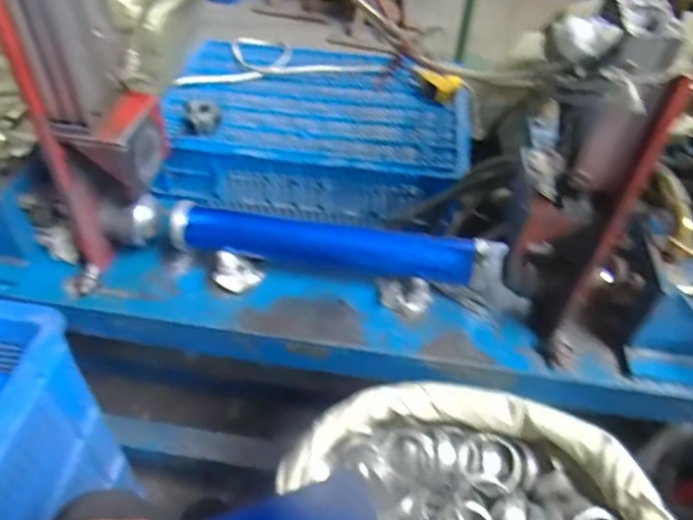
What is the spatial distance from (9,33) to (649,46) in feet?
1.495

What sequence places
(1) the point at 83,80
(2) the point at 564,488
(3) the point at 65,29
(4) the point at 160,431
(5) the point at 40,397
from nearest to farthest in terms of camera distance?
(3) the point at 65,29 → (1) the point at 83,80 → (2) the point at 564,488 → (5) the point at 40,397 → (4) the point at 160,431

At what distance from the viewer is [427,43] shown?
2.245 m

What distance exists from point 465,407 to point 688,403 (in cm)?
23.2

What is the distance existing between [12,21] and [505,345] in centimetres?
52.4

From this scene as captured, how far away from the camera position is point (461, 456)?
59.3cm

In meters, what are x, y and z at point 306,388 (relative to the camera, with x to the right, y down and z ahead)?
(-0.067, 0.215, 0.936)

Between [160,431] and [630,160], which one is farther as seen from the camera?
[160,431]

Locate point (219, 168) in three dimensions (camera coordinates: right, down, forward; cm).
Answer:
(-24.0, -17.3, 105.3)

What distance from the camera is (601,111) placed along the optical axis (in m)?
0.428

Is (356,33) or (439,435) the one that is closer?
(439,435)

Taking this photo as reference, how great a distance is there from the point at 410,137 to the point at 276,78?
32.8cm

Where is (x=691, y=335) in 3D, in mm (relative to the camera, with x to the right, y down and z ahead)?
(358, 78, 577)

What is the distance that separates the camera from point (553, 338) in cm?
59.1

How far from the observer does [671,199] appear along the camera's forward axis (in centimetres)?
56.0

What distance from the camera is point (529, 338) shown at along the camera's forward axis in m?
0.616

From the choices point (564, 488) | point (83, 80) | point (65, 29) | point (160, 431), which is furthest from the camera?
point (160, 431)

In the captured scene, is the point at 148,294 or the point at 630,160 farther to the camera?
the point at 148,294

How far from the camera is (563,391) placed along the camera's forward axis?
603mm

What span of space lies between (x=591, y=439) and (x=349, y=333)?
0.265 m

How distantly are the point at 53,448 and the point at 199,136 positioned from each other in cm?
58.4

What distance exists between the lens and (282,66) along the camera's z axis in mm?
1198

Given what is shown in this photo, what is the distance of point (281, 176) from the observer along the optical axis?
41.68 inches
